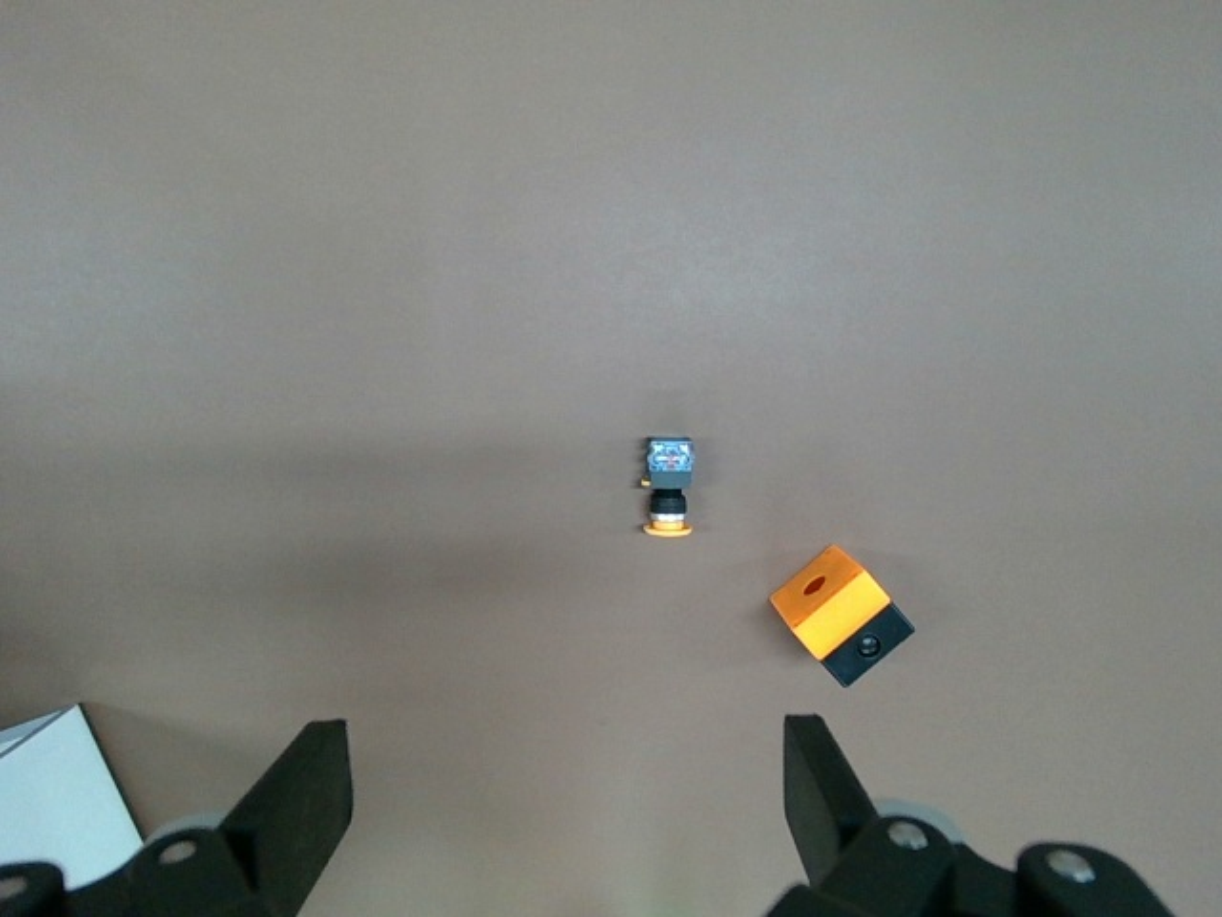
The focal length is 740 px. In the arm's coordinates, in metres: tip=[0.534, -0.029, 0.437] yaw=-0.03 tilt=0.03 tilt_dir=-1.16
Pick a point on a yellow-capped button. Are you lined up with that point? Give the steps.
Yellow-capped button: pixel (669, 488)
Spot straight below the gripper: (589, 457)
Gap right in the image: about 0.062 m
Gap up in the image: about -0.021 m
Image right, in the arm's axes = (cos(yaw), sin(yaw)) = (cos(-0.03), sin(-0.03)) = (1.000, -0.030)
Image up, in the arm's axes = (-sin(yaw), cos(yaw)) = (0.030, 1.000)
Move = gap right * image right + gap up * image up = 0.062 * (1.000, -0.030) + (-0.021) * (0.030, 1.000) = (0.061, -0.023) m
Target = tip + move = (0.534, -0.029) + (0.061, -0.023) = (0.595, -0.052) m
Length of the move = sqrt(0.061^2 + (-0.023)^2) = 0.065 m
Lined up (within 0.02 m)? 0.065 >= 0.02, so no
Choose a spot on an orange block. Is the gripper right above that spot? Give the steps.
Orange block: pixel (839, 616)
Spot straight below the gripper: (589, 457)
Gap right in the image: about 0.184 m
Gap up in the image: about -0.113 m
Image right, in the arm's axes = (cos(yaw), sin(yaw)) = (cos(-0.03), sin(-0.03)) = (1.000, -0.030)
Image up, in the arm's axes = (-sin(yaw), cos(yaw)) = (0.030, 1.000)
Move = gap right * image right + gap up * image up = 0.184 * (1.000, -0.030) + (-0.113) * (0.030, 1.000) = (0.181, -0.119) m
Target = tip + move = (0.534, -0.029) + (0.181, -0.119) = (0.715, -0.148) m
Length of the move = sqrt(0.181^2 + (-0.119)^2) = 0.217 m
Lined up (within 0.02 m)? 0.217 >= 0.02, so no
